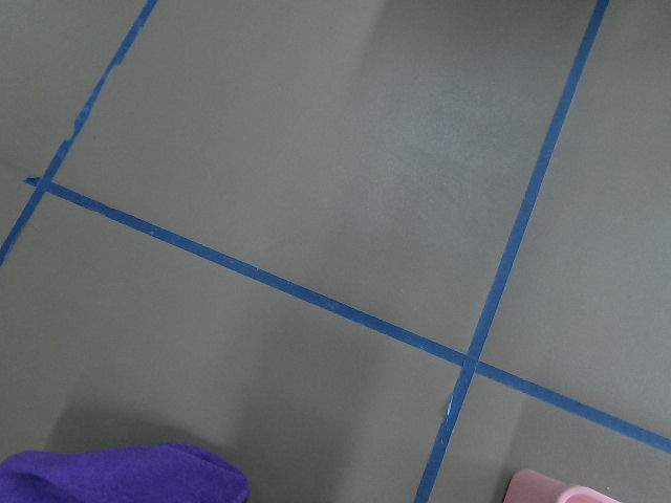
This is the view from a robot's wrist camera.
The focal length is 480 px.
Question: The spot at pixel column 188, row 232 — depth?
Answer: 16.4 inches

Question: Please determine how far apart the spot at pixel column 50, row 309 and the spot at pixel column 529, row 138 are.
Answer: 17.1 inches

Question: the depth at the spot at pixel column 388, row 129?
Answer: 17.0 inches

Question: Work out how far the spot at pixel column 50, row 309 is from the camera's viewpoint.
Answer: 15.9 inches

